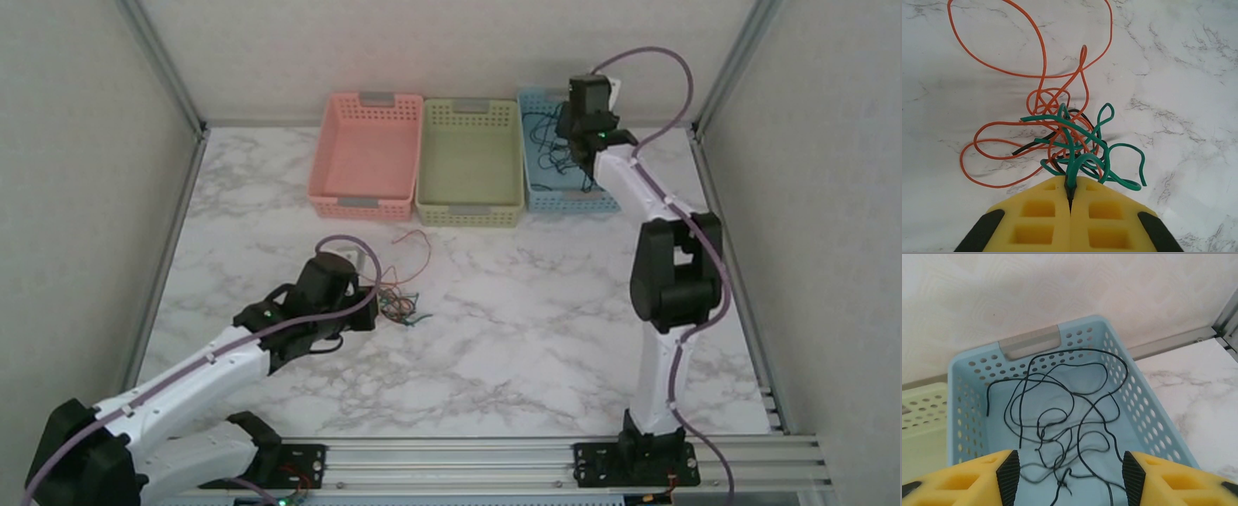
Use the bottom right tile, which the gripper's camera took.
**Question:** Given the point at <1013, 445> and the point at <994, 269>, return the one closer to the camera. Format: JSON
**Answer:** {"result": "point at <994, 269>"}

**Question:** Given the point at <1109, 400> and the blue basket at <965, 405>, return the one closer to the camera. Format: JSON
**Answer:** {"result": "blue basket at <965, 405>"}

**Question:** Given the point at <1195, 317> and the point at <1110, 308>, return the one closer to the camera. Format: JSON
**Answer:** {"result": "point at <1110, 308>"}

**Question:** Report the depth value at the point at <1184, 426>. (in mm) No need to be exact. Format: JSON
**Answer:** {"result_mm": 276}

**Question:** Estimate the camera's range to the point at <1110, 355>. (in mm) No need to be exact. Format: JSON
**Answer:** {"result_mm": 283}

